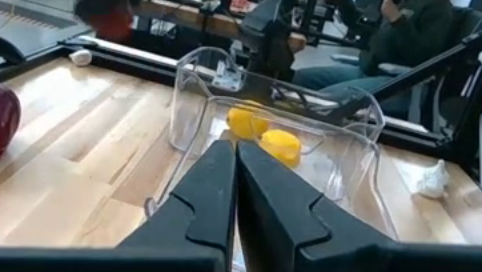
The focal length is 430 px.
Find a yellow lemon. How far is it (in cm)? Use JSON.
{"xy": [280, 143], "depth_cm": 54.3}
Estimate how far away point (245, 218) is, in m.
0.090
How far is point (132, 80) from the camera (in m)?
0.759
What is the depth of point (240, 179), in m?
0.089
